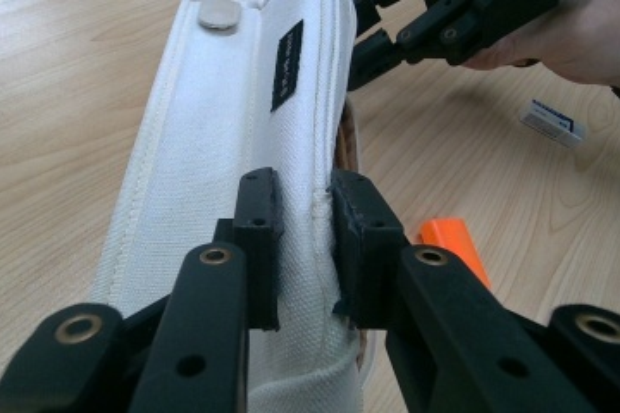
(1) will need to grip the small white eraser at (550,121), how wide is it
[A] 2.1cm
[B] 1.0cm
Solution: A
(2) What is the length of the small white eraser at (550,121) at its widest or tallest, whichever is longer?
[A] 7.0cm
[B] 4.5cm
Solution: B
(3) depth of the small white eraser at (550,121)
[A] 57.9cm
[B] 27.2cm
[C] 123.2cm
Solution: B
